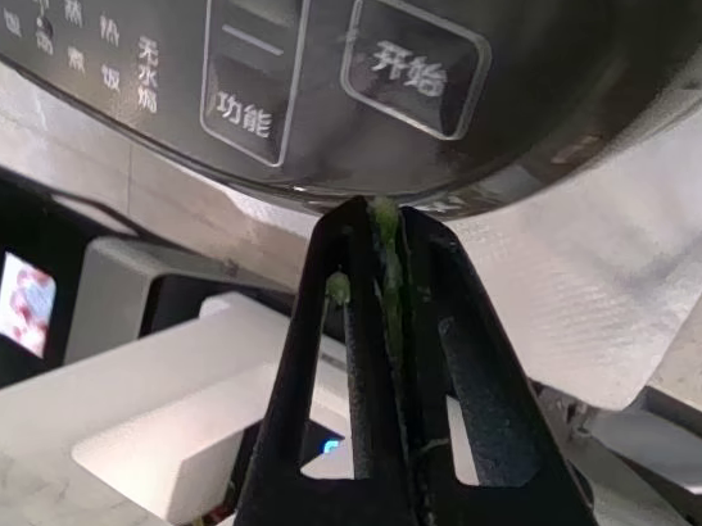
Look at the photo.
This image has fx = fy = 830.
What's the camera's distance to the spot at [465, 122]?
0.136m.

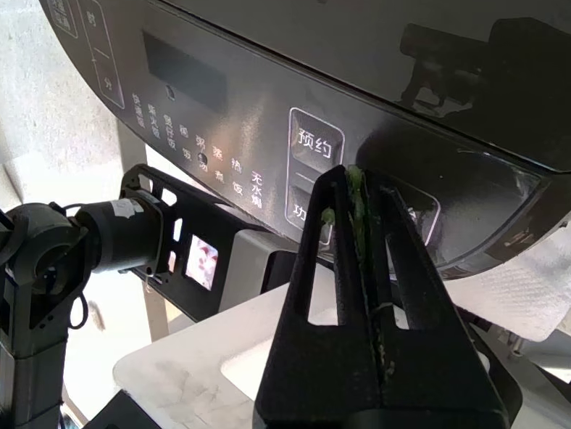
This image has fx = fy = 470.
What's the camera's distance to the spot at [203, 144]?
0.192m.

